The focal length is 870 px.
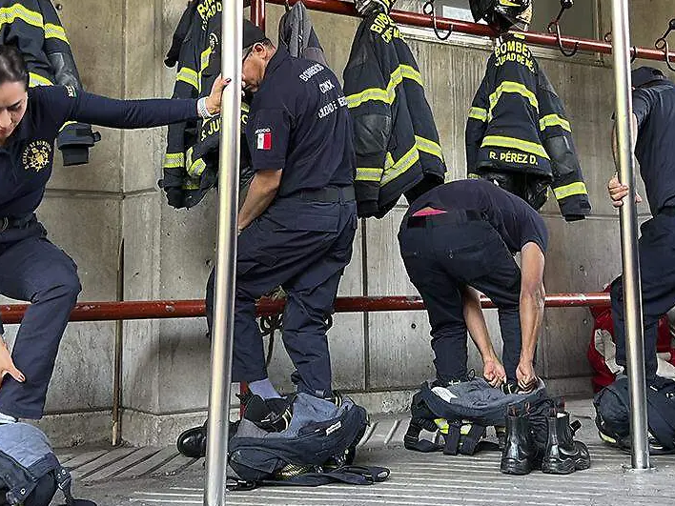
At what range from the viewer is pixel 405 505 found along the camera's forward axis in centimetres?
269

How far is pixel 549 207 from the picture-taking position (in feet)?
20.0

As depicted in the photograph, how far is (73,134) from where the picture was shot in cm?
353

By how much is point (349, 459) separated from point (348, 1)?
2.31 m

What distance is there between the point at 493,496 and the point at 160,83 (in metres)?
2.60

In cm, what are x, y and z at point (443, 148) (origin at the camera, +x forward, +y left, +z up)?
(575, -70, 69)

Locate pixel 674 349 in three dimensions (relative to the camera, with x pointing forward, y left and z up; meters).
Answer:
(5.71, -2.16, -0.62)

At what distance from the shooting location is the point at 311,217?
3.41 metres

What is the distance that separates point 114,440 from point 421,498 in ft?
7.02

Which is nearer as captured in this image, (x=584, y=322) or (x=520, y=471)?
(x=520, y=471)

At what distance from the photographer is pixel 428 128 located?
435cm

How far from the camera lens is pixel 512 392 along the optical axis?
3.89 meters

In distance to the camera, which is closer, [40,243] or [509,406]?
[40,243]

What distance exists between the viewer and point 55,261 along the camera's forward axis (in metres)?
2.77

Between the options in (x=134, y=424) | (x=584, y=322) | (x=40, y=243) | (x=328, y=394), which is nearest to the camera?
(x=40, y=243)

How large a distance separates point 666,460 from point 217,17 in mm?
2620

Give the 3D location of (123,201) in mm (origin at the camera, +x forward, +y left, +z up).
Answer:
(4571, 1131, 272)

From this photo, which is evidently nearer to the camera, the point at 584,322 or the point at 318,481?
the point at 318,481

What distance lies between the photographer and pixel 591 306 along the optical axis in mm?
5064

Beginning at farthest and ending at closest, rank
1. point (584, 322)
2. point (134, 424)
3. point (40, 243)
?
point (584, 322), point (134, 424), point (40, 243)

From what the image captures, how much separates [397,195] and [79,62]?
1.80 m

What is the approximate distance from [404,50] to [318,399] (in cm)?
200

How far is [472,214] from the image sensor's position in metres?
3.79
